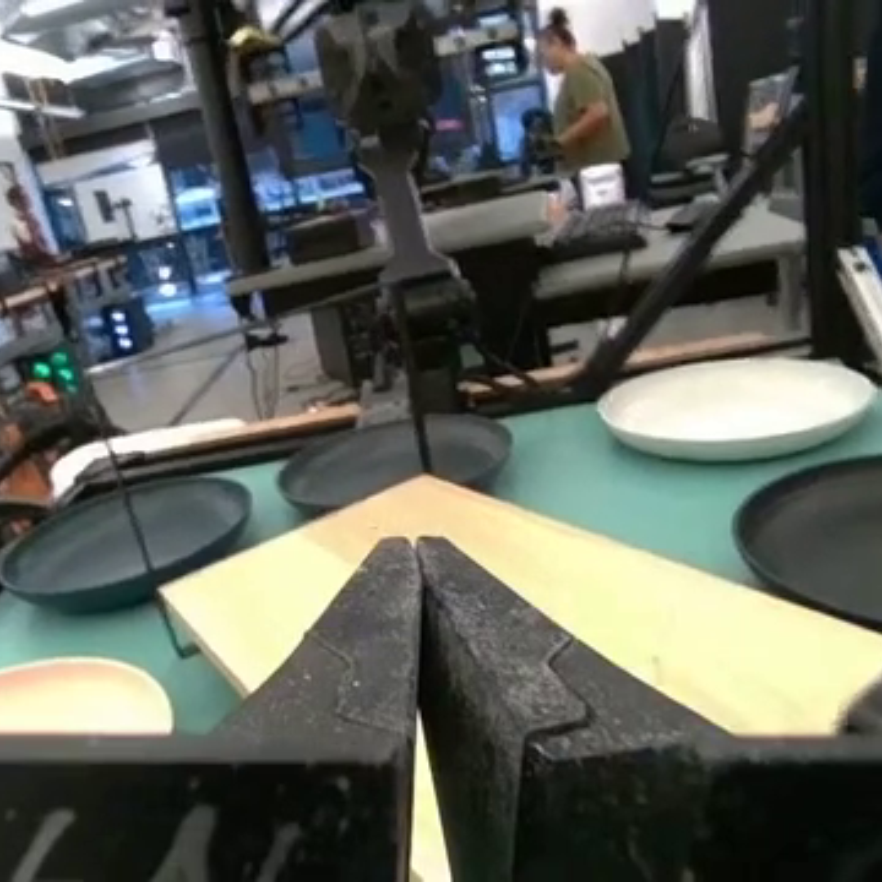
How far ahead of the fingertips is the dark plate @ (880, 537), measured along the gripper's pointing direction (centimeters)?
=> 28.6 cm
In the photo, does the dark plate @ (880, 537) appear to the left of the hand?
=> No
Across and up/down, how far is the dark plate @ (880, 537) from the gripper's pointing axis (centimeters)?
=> 27.7 cm to the right, 13.4 cm down
